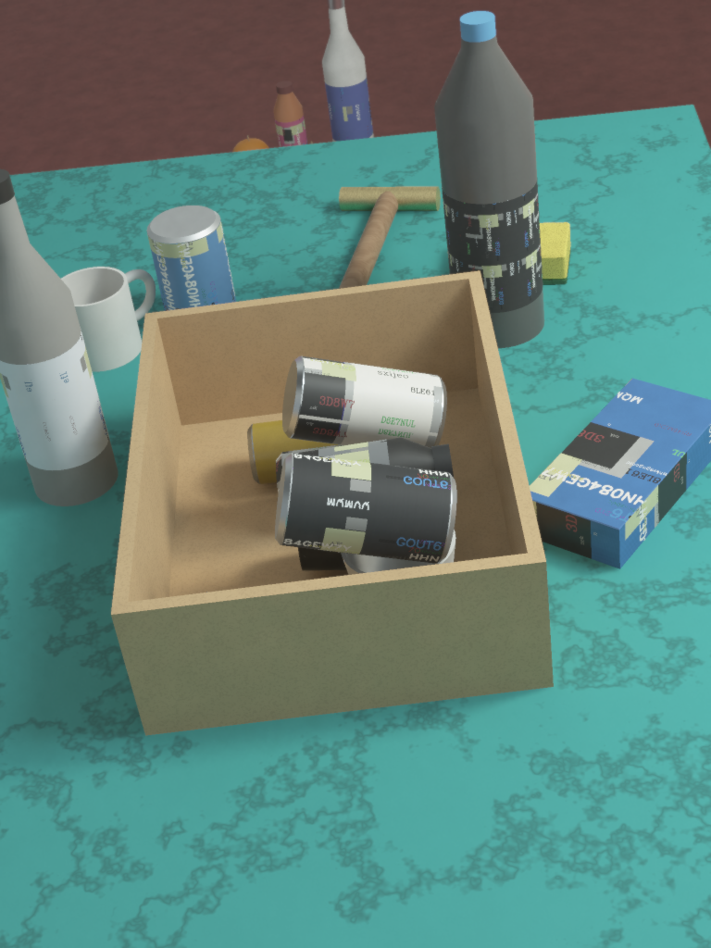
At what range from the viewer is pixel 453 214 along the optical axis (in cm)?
143.0

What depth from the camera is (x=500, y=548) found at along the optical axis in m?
1.258

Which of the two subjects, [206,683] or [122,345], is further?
[122,345]

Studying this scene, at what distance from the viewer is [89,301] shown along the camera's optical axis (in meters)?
1.581

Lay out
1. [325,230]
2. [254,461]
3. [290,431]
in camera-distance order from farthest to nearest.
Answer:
[325,230] > [254,461] > [290,431]

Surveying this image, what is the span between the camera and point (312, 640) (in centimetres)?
109.3

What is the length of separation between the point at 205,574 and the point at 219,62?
11.812 ft

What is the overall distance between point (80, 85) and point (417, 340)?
347.0cm

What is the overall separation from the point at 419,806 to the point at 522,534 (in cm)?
20.1

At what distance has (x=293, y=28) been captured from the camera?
4768 mm

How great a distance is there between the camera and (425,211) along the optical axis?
5.691ft

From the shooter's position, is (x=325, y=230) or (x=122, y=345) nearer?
(x=122, y=345)

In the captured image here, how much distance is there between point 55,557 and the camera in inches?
52.00

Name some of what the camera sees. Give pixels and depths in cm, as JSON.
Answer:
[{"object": "can", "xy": [191, 257], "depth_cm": 152.9}, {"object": "box", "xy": [623, 472], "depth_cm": 125.5}]

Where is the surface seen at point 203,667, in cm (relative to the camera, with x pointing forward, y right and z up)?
(110.4, -10.8, -13.7)

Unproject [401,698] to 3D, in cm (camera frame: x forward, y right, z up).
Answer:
(113.2, 3.3, -16.3)

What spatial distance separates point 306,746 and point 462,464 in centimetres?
33.8

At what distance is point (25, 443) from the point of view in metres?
1.349
